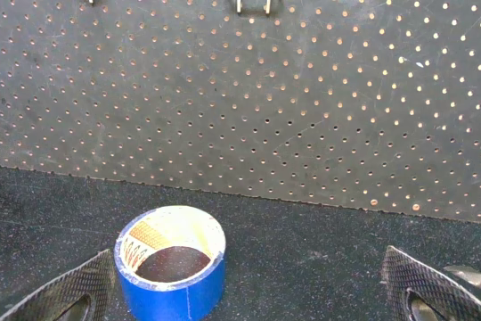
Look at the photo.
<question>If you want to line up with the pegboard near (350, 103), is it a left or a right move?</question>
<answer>Right.</answer>
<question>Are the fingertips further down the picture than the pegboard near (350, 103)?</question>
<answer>Yes.</answer>
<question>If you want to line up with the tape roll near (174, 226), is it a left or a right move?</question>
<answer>Left.</answer>
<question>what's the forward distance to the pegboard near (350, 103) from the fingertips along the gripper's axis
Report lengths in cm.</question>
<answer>23.7 cm.</answer>
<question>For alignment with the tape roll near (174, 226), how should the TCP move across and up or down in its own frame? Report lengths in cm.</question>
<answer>Left by 7.5 cm; down by 11.5 cm.</answer>
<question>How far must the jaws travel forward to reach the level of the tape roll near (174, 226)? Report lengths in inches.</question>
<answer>5.7 in.</answer>
